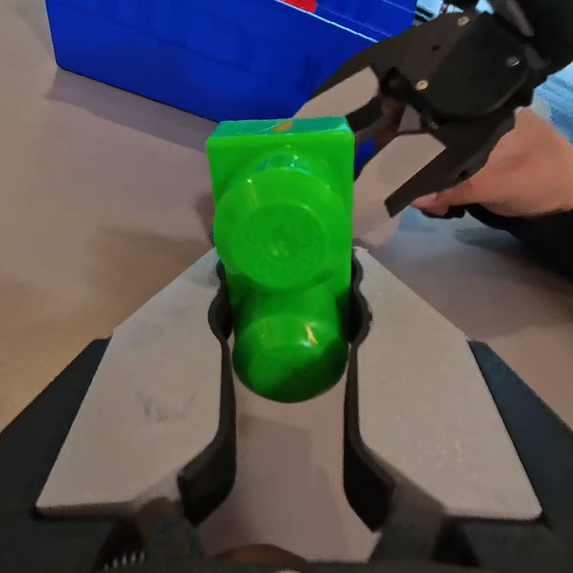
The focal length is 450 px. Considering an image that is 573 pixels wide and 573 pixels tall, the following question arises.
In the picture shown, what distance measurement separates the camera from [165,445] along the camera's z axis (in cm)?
7.1

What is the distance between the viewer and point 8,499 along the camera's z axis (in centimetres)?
6.4

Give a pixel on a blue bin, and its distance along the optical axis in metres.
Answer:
[198, 35], 0.304 metres

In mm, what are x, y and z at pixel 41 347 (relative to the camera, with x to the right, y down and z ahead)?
(-110, 28, 202)

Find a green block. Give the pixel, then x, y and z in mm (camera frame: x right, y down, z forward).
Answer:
(281,219), at (-1, -13, 83)

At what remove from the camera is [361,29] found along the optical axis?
1.525ft

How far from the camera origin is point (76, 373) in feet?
0.28

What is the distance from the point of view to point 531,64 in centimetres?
21.0

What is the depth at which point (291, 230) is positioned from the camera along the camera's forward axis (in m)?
0.08

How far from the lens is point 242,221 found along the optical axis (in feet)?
0.28

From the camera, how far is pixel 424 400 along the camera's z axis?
0.259ft

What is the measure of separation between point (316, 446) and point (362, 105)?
7.14 inches

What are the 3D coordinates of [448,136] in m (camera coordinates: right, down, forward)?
(0.080, -0.074, 0.218)

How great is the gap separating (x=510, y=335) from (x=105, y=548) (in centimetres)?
30.8
